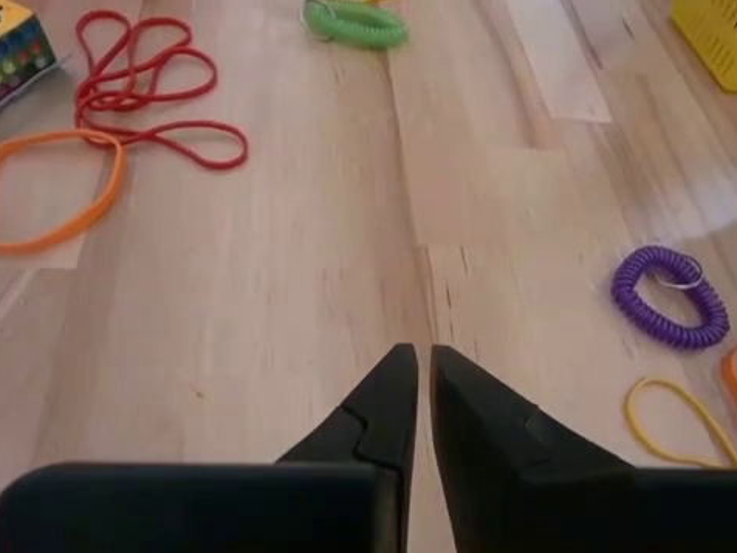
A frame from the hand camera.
1. If only the left half of the picture were kept, would the purple coil be cropped out?
yes
2. Which side should I shove the purple coil from, right or left, so it slides out of the frame across the more distant side edge?
right
